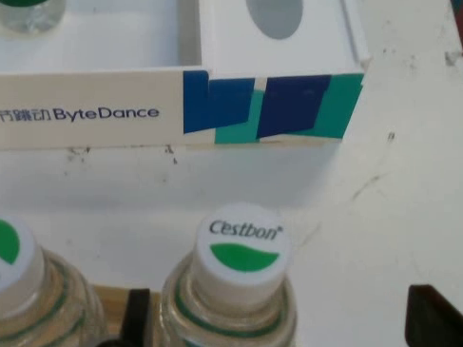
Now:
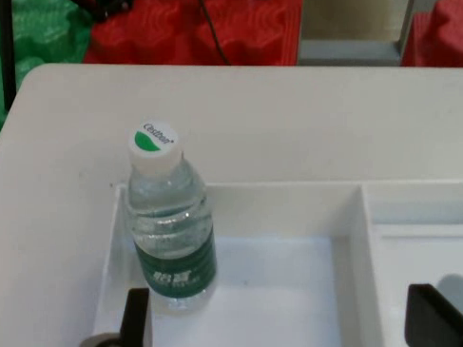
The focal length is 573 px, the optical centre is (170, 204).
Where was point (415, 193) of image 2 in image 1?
out of view
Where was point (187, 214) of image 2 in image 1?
out of view
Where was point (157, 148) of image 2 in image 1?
out of view
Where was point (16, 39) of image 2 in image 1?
out of view
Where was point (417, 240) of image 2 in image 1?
out of view
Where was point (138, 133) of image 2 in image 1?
out of view
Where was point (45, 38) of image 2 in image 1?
out of view
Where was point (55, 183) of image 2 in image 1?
out of view
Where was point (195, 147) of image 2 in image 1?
out of view
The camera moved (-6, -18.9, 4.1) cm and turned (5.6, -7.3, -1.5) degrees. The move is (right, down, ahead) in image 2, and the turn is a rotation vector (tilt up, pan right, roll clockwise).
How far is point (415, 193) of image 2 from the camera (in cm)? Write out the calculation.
In image 1: out of view, so can't triangulate
Depth: about 44.7 cm
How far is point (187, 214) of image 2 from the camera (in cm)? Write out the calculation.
In image 1: out of view, so can't triangulate
Depth: about 37.8 cm
